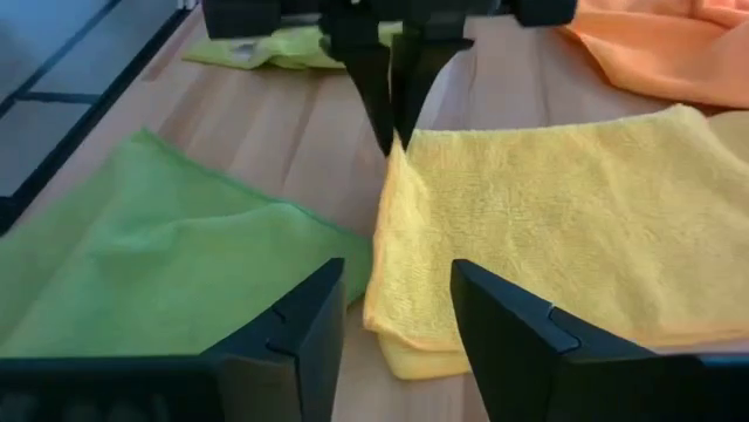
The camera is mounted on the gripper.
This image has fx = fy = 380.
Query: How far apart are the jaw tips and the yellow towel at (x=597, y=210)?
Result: 184 millimetres
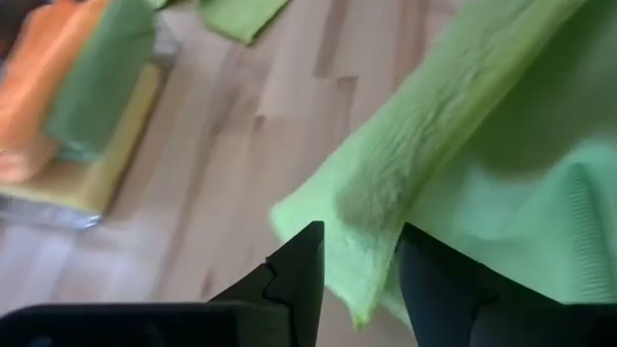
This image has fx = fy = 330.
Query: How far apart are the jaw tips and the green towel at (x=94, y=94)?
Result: 281 millimetres
